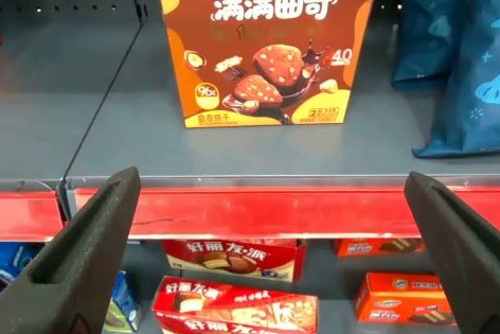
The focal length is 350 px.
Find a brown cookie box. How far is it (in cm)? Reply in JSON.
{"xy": [268, 58], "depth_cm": 24.9}
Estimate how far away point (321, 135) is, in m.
0.285
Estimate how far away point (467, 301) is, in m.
0.087
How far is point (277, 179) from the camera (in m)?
0.254
